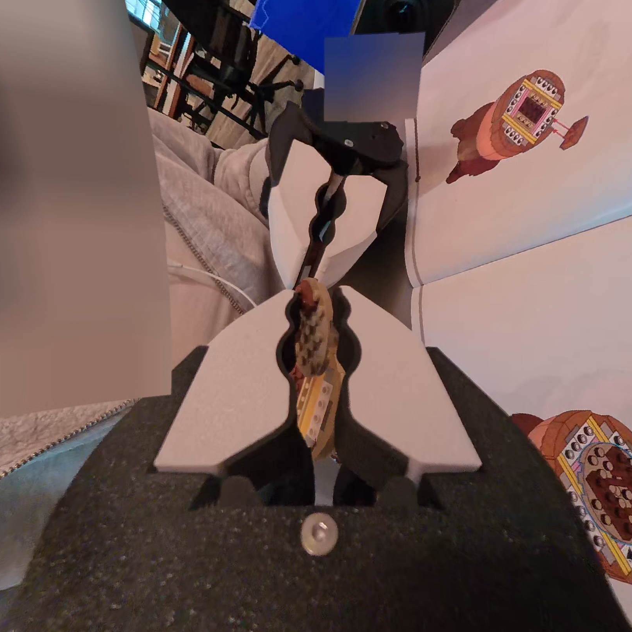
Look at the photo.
- What is the distance between the camera and the spot at x=133, y=445?
- Approx. 6.7 cm
- How far does the spot at x=373, y=416 lie from the point of view of this shot?
- Approx. 7.2 cm
- From this vantage point, how far off is the tan-and-brown lego disc at x=314, y=332?
- Approx. 13.6 cm
